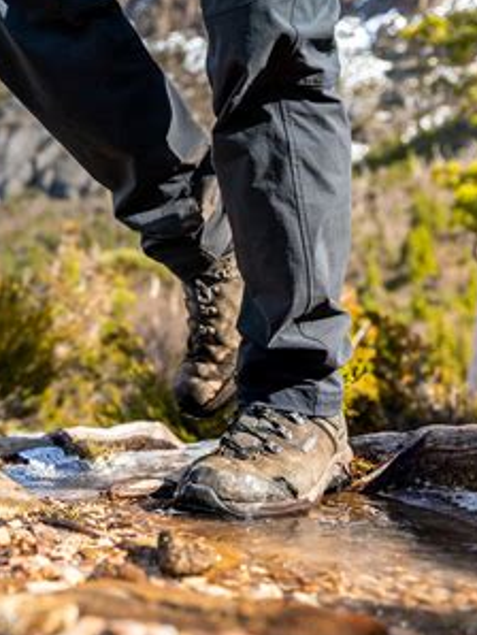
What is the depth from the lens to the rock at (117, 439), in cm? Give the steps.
Opposite edges: (55, 444), (175, 434)
Actual size across the line of sight: about 31.0 cm
Size in pixels = sqrt((175 - 55)^2 + (444 - 434)^2) = 120 px
Focal length: about 940 px
Distance from the camera = focal length * actual size / size in pixels = 940 * 31.0 / 120 = 242.8 cm
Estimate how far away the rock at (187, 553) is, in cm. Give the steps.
Opposite edges: (156, 557), (220, 557)
Actual size across the line of sight: about 7.2 cm
Size in pixels = 220 - 156 = 64 px
Distance from the camera = focal length * actual size / size in pixels = 940 * 7.2 / 64 = 105.8 cm
